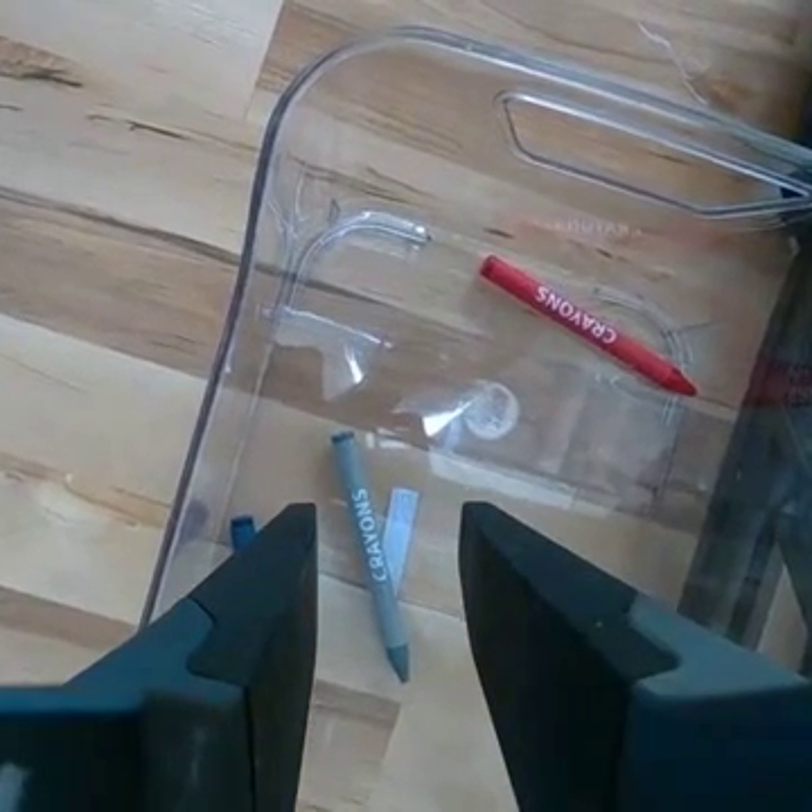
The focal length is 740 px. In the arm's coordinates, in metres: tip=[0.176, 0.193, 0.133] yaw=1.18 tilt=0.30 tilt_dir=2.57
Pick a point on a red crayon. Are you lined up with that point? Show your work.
Red crayon: at (587, 328)
Going straight down, the gripper lands at: (338, 436)
Gap right in the picture ≈ 0.086 m
Gap up in the picture ≈ 0.038 m
Picture right, in the arm's axes = (cos(yaw), sin(yaw)) = (cos(1.18), sin(1.18)) = (0.381, 0.925)
Picture up, in the arm's axes = (-sin(yaw), cos(yaw)) = (-0.925, 0.381)
Move = gap right × picture right + gap up × picture up = 0.086 × (0.381, 0.925) + 0.038 × (-0.925, 0.381) = (-0.002, 0.094) m
Goal = tip + move = (0.176, 0.193) + (-0.002, 0.094) = (0.174, 0.287) m
Length of the move = √((-0.002)² + 0.094²) = 0.094 m
Lined up (within 0.02 m)? 0.094 ≥ 0.02, so no
